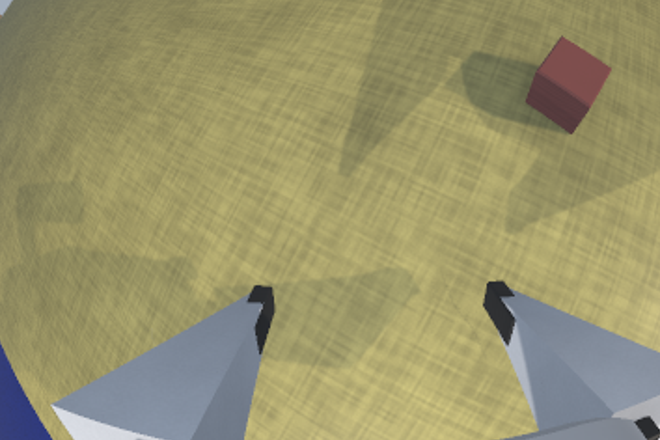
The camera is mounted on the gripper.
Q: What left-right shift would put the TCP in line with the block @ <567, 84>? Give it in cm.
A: 7.5 cm to the right
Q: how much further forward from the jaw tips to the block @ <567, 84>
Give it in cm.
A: 2.8 cm
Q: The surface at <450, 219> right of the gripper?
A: yes
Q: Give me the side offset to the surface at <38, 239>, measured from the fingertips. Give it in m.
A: 0.269 m to the left
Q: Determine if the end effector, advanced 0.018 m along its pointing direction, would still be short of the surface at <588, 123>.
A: yes
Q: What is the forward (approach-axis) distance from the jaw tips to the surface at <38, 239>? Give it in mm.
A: 101 mm
